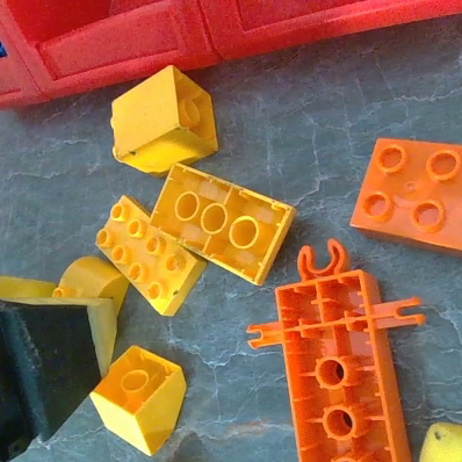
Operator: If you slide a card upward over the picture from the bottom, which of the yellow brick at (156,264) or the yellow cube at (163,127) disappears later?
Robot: the yellow cube
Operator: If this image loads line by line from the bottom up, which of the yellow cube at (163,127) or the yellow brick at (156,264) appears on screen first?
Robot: the yellow brick
